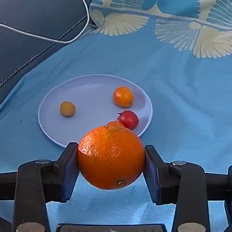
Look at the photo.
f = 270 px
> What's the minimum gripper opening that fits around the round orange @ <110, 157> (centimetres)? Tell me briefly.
That'd be about 3.0 centimetres.
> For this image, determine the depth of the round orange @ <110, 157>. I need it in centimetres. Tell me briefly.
The round orange @ <110, 157> sits about 11.3 centimetres away.
